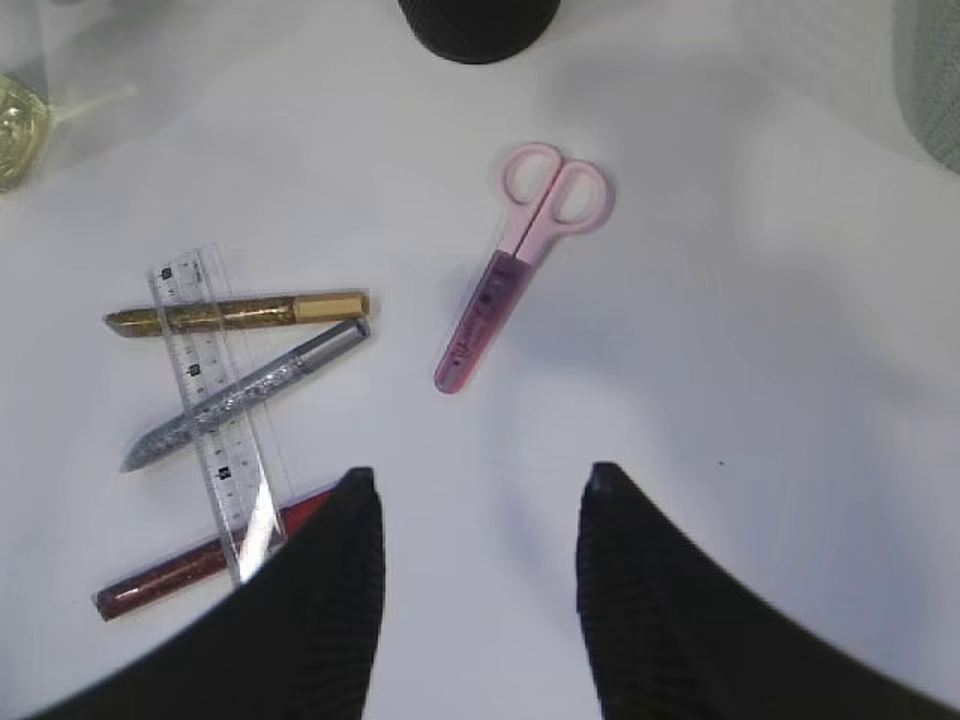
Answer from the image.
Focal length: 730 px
Measured at the fingertips, my distance to the gold pen at x=327, y=306 is 9 inches.
With the gripper as reference, the scissors sits to the right.
In the pointing direction, the distance still to close between the jaws and the scissors is 9 inches.
